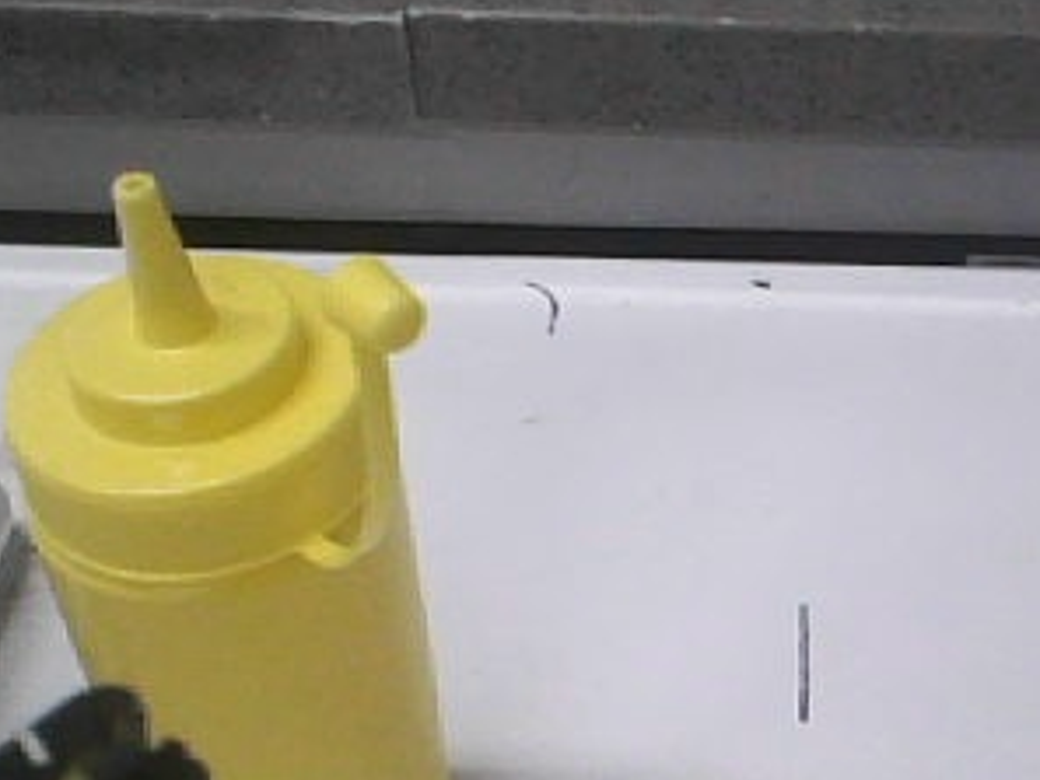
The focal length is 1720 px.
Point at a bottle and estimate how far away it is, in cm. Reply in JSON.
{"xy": [201, 403], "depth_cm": 27.0}
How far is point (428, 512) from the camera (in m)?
0.484
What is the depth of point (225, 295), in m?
0.287
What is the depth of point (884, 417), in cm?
51.7
